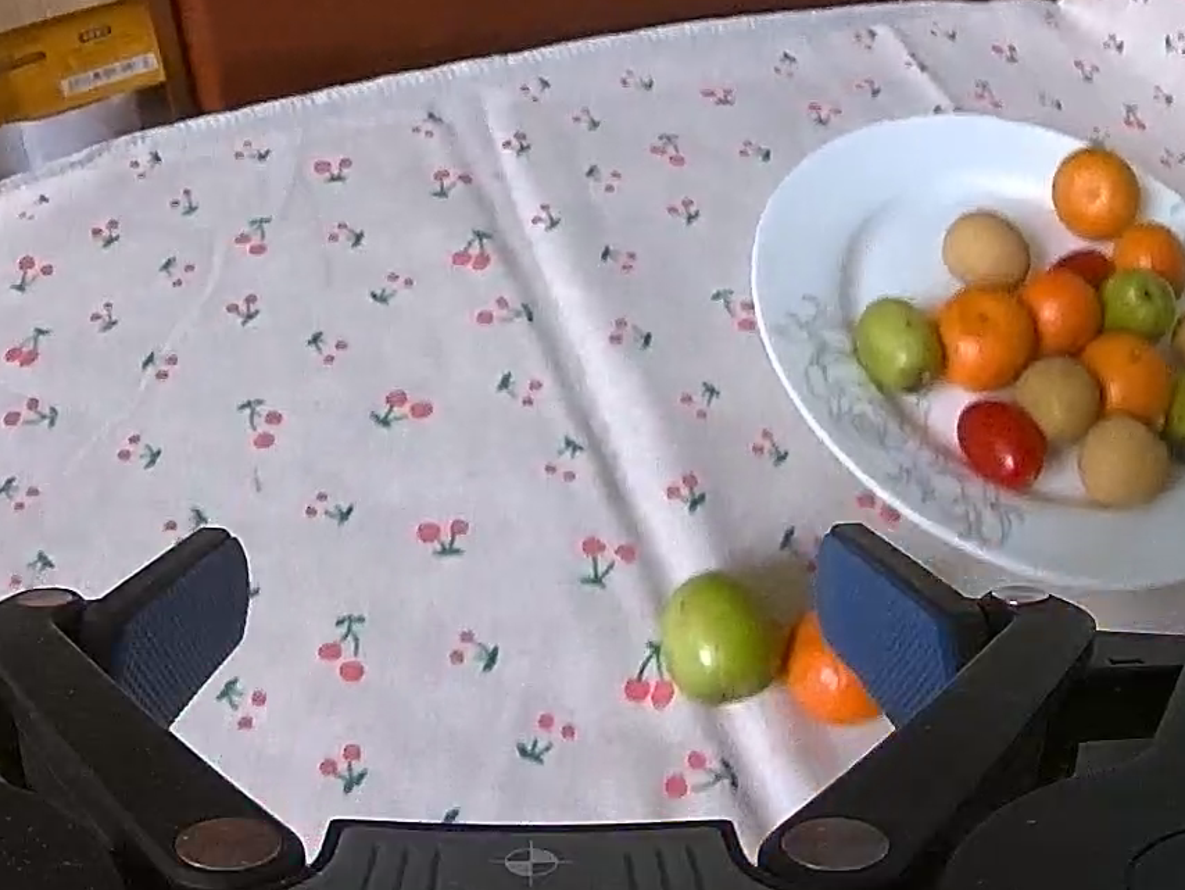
To grasp the green fruit at x=722, y=644, what opening width is needed? In m, please. Number only.
Answer: 0.027
I'd like the distance from the camera to the orange at x=984, y=325. In m, please. Number only.
Answer: 0.291
Which is nearer in depth, the white plate or the green fruit at x=722, y=644?
Answer: green fruit
Measure the orange at x=984, y=325 to the green fruit at x=722, y=644, straight line. In m, please. Number only.
Answer: 0.133
